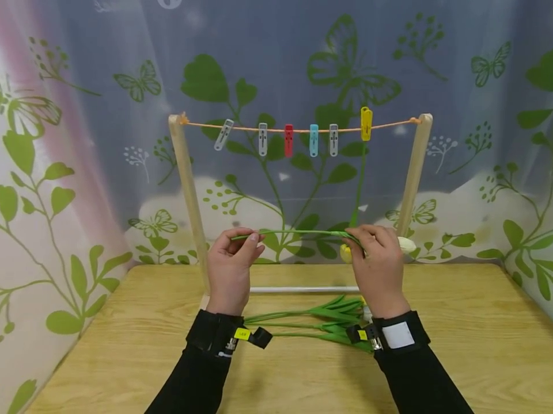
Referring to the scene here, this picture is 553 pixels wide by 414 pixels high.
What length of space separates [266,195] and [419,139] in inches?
13.04

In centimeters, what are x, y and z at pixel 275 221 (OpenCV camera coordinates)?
(-0.1, 3.8, 68.6)

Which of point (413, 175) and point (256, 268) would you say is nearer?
point (413, 175)

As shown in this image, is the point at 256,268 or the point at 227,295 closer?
the point at 227,295

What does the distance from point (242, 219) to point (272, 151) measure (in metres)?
0.205

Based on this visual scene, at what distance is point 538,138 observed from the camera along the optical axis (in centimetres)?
51.5

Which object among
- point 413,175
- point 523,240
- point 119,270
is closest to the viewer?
point 413,175

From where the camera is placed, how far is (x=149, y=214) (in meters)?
0.706

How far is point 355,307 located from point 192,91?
1.909 ft

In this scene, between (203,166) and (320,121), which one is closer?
(320,121)

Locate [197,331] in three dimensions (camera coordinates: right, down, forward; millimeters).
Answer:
(-112, 199, 427)

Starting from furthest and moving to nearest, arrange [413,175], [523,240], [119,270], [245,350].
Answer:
[119,270], [523,240], [245,350], [413,175]

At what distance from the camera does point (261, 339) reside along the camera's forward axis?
428 mm

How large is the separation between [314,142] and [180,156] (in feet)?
0.713

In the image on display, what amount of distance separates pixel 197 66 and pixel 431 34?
0.378 m

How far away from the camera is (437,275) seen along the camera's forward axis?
71.9 centimetres

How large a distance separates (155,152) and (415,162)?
49.8 centimetres

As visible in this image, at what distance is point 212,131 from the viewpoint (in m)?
0.571

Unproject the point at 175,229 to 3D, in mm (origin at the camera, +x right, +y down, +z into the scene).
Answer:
(-247, 61, 736)

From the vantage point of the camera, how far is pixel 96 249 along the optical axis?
2.297ft

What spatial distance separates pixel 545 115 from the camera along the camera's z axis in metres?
0.492

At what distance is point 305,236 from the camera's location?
2.344 feet

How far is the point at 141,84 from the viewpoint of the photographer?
538mm
